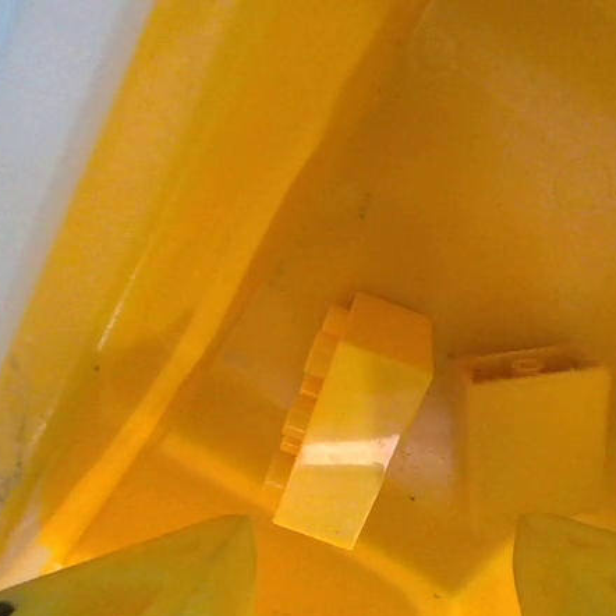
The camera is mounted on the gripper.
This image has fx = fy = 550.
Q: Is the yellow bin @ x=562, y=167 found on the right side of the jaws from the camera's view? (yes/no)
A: yes
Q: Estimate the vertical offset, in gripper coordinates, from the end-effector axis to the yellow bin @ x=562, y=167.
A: It's 5.3 cm up.
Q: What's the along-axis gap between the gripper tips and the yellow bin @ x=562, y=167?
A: 5.5 cm in the pointing direction.
